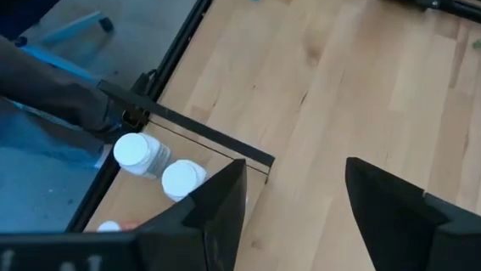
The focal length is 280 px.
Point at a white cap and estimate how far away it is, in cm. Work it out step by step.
Location: (131, 149)
Opposite edges: (114, 149), (149, 149)
Span in pixels = 149 - 114 = 35 px
Physical span ~ 4.0 cm
Distance = focal length * physical span / span in pixels = 280 * 4.0 / 35 = 32.0 cm
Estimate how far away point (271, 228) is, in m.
0.42
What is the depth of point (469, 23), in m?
0.55
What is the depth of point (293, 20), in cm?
53.6
